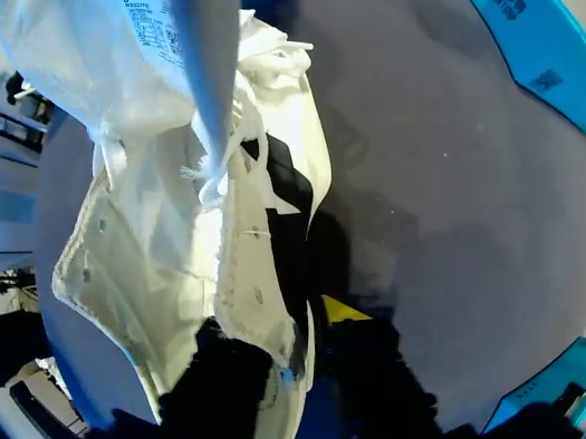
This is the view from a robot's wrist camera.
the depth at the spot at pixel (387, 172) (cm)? ~16 centimeters
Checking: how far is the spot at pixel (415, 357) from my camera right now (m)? ~0.15 meters
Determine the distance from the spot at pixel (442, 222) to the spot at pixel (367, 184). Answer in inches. ~3 inches
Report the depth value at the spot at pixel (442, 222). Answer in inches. ~6 inches
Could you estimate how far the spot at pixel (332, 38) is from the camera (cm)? ~16 centimeters
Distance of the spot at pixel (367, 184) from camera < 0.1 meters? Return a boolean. false
